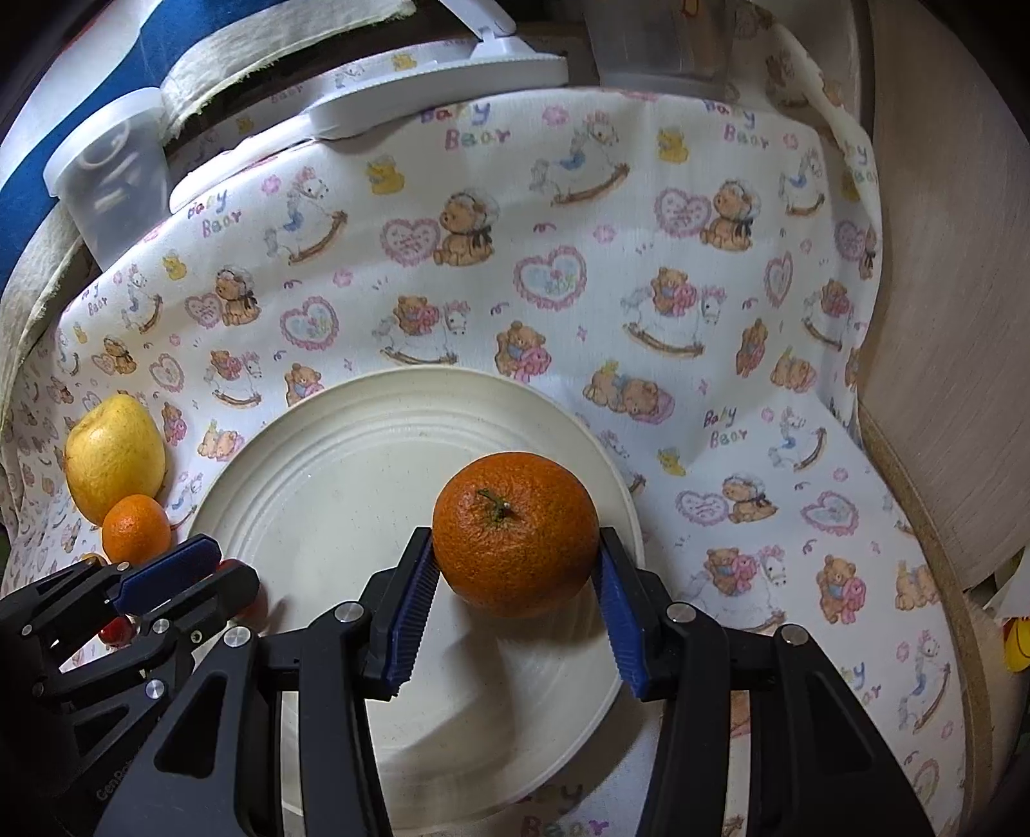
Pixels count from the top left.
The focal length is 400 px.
I need the width of the orange seen at x=516, y=533. Tell me briefly. About 4.5 centimeters, judging by the image.
Who's closer to the camera, the orange seen at x=516, y=533 or the cream plate? Tell me briefly. The nearer one is the orange.
